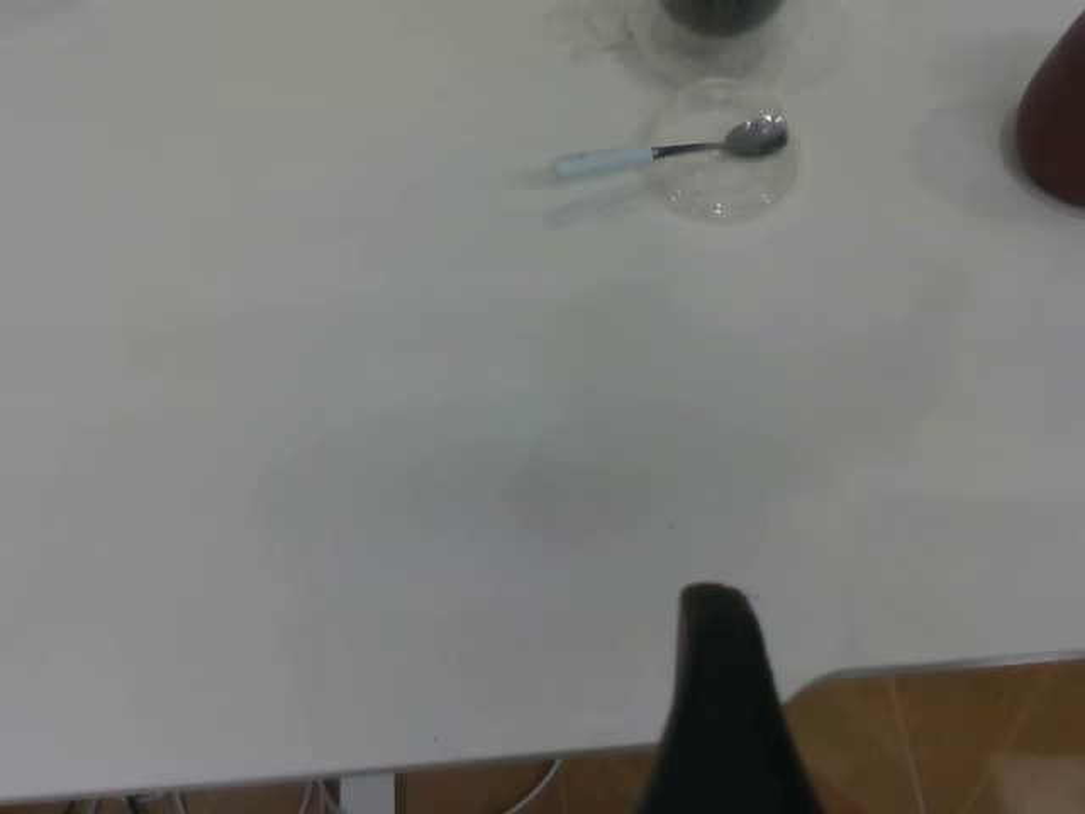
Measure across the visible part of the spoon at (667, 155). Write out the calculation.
True size ≈ 12.8 cm
Endpoints: (559, 177), (787, 131)
Apparent size = √((787 − 559)² + (177 − 131)²) = 233 px
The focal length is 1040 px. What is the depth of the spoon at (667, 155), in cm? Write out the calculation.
Depth = focal length × true size / apparent size = 1040 × 12.8 / 233 = 57.1 cm
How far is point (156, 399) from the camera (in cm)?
51.6
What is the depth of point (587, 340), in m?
0.528
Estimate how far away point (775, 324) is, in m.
0.530
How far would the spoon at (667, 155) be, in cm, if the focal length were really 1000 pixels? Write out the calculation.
Depth = focal length × true size / apparent size = 1000 × 12.8 / 233 = 54.9 cm
